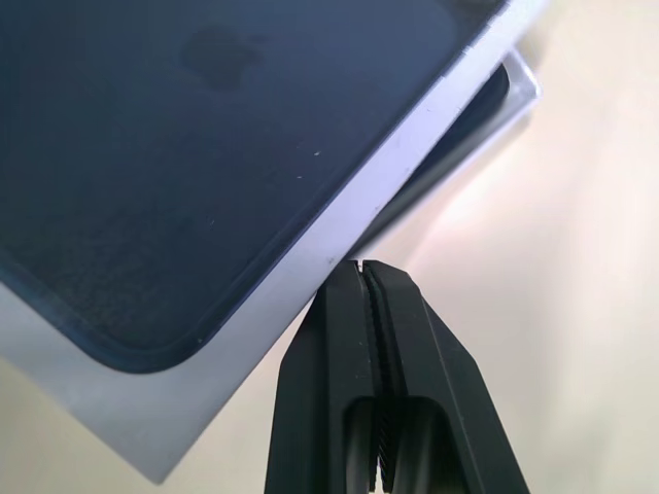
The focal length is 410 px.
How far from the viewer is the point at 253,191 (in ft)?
0.317

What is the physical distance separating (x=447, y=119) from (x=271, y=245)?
0.056 meters

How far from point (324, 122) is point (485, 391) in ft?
0.235

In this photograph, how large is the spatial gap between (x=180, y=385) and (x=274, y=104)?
6.9 cm

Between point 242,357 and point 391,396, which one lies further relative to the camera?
point 242,357

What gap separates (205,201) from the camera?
0.095 m

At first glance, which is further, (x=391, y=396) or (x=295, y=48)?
(x=295, y=48)

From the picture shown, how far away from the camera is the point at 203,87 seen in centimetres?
10.1

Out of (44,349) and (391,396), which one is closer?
(391,396)

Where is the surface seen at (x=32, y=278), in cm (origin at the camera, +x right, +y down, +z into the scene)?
(-6.4, 0.7, 8.8)

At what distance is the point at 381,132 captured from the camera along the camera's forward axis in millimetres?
103

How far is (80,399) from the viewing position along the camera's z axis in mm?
81

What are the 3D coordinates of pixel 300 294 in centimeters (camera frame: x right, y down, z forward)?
(-0.5, 1.1, 8.9)

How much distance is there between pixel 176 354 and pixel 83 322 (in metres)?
0.021

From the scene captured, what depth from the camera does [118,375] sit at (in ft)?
0.271

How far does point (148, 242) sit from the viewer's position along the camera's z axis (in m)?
0.092

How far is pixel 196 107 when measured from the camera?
100 millimetres

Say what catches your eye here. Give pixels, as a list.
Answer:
- white box [523,80]
- dark phone [467,129]
